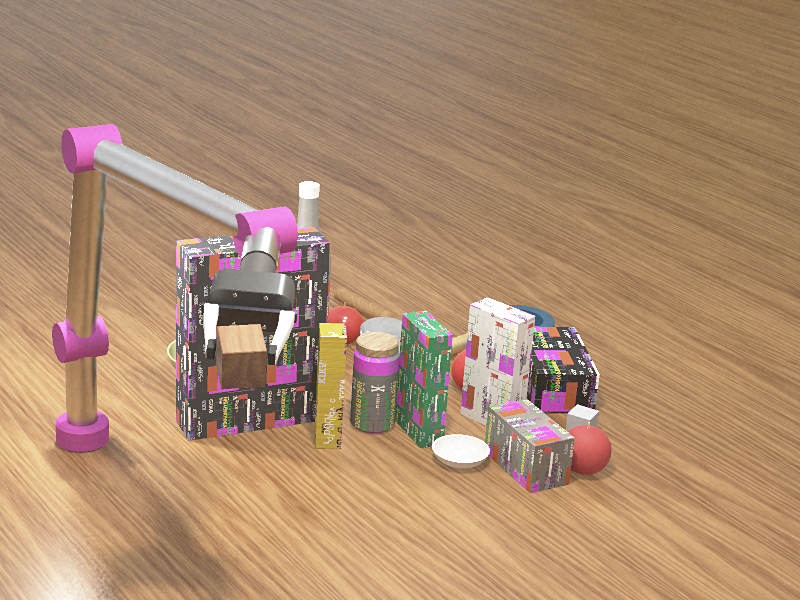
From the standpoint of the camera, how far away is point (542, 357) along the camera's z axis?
230.8 cm

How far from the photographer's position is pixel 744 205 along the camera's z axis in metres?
3.222

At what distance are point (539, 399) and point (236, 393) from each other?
46.0 centimetres

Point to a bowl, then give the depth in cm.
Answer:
(460, 450), 215.4 cm

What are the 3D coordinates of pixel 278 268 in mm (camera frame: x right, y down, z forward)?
(-168, -43, 2089)

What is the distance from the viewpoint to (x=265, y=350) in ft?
5.172

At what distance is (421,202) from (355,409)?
3.281 feet

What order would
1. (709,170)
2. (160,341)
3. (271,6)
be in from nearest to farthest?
1. (160,341)
2. (709,170)
3. (271,6)

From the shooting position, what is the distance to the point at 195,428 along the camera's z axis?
84.06 inches

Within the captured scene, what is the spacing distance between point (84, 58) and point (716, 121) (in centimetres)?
164.0

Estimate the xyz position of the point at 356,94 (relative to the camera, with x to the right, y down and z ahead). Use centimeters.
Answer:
(-11.0, -51.8, 381.9)

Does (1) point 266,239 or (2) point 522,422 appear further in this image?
(2) point 522,422

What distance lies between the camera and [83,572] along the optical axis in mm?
1828

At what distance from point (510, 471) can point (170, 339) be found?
646mm

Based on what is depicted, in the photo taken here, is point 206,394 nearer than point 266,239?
No

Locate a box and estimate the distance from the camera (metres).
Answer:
[330,385], 2.102 metres

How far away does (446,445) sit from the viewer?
2153 millimetres

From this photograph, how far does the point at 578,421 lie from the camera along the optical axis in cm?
220.7

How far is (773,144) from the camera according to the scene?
11.965ft
